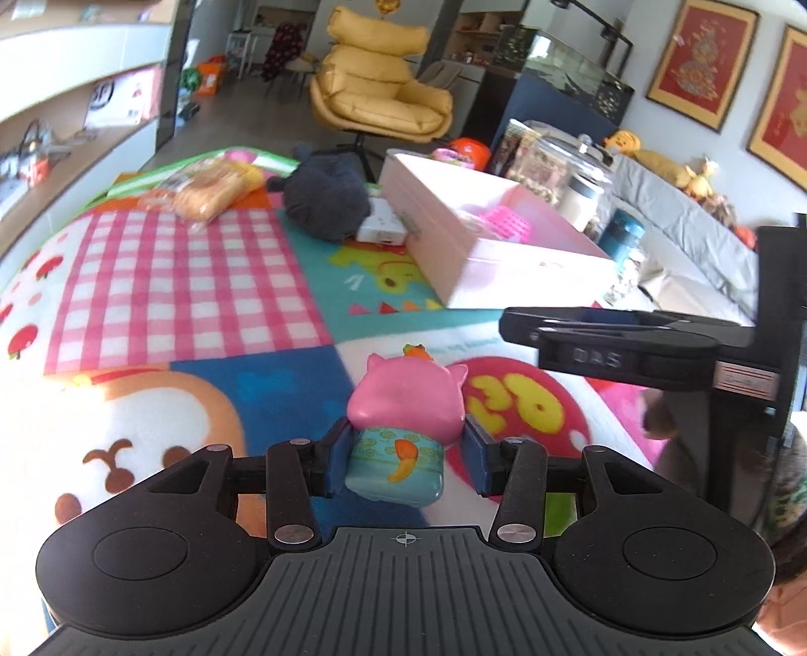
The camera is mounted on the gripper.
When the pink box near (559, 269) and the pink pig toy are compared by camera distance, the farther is the pink box.
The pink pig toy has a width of 0.041m.
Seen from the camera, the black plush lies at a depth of 0.296m.
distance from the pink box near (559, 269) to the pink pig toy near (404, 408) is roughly 0.263m
